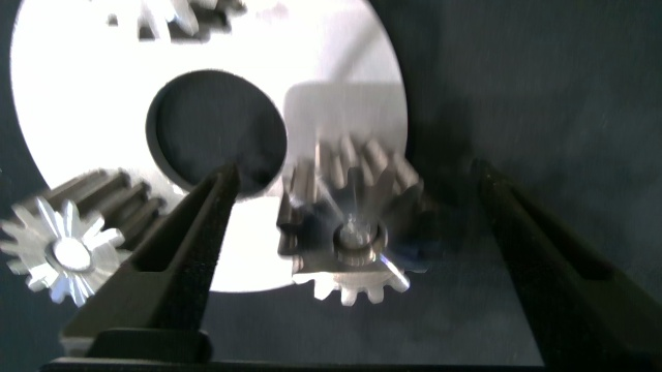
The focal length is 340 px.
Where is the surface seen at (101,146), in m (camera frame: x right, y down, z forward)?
(-0.086, -0.015, 0.125)

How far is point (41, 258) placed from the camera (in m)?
0.111

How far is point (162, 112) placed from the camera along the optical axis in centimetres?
12.8

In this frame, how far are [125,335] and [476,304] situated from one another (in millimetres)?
163

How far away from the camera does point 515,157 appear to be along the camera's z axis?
0.143 m

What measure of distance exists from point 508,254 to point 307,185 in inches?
2.60

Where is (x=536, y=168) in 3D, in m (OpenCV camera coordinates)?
(0.090, -0.007, 0.145)

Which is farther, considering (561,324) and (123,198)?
(123,198)

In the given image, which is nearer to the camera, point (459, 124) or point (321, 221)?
point (321, 221)

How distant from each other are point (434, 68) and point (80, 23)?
0.123m

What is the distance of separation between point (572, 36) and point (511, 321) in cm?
14.0

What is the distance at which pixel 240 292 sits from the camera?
0.162 metres

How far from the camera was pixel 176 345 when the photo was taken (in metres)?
0.061

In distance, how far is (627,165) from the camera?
0.146 metres

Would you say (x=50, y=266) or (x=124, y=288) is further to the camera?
(x=50, y=266)

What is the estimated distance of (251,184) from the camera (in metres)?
0.141

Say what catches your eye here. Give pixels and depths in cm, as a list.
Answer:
- larger gear (347,211): 10.0 cm
- white disc (331,62): 11.9 cm

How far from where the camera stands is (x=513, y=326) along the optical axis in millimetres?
180
